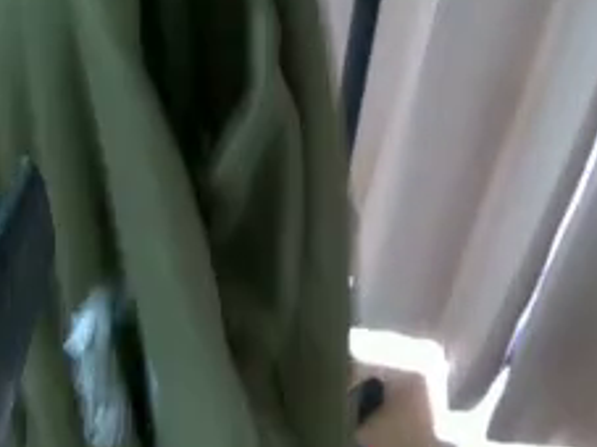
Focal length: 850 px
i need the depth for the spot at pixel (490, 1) Approx. 840 mm
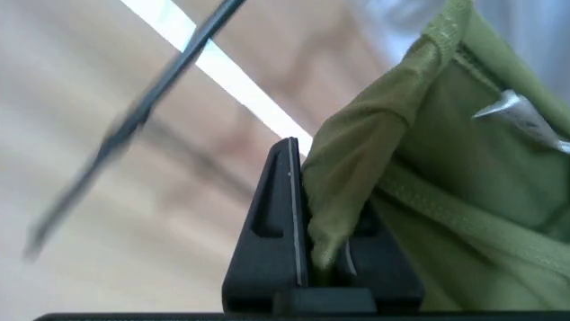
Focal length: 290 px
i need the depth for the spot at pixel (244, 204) Approx. 897 mm
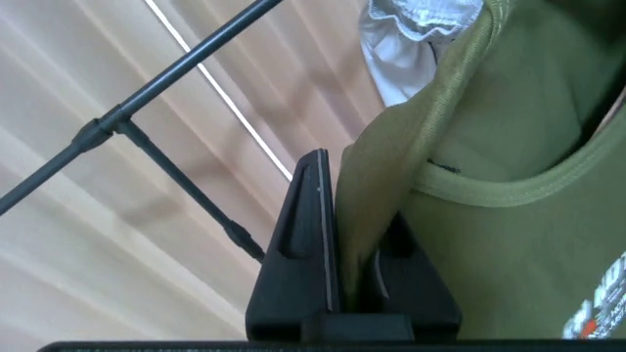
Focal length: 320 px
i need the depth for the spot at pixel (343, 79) Approx. 792 mm
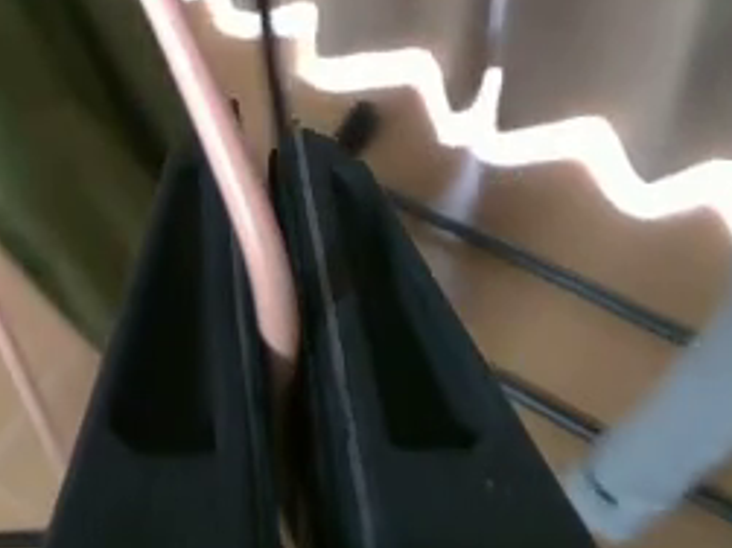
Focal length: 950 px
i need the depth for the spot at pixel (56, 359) Approx. 1155 mm
